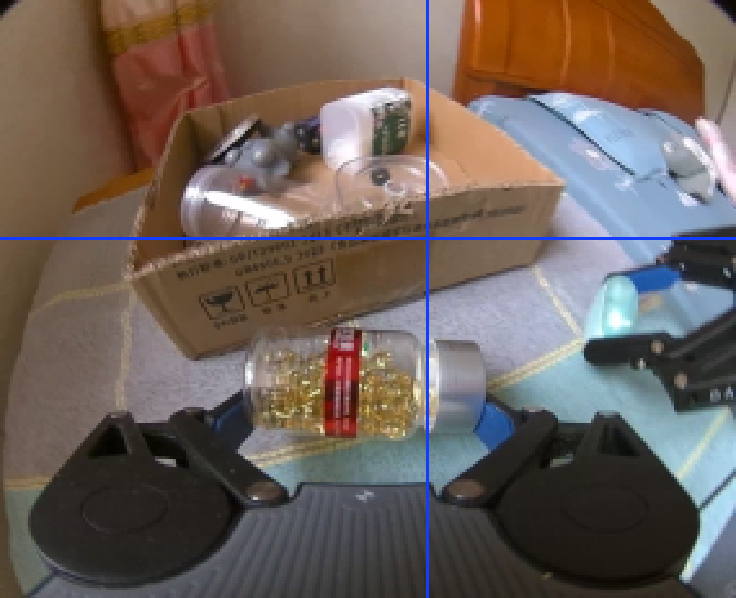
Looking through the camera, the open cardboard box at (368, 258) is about 17.1 centimeters away.
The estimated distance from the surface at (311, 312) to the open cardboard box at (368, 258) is 4.5 centimeters.
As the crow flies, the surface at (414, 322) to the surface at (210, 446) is 15.3 centimeters.
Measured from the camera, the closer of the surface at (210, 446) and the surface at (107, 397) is the surface at (210, 446).
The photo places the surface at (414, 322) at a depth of 20.8 centimeters.
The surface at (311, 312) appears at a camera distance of 18.8 centimeters.
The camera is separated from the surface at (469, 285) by 22.7 centimeters.
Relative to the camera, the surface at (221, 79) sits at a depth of 59.8 centimeters.
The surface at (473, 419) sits 11.8 centimeters from the camera.
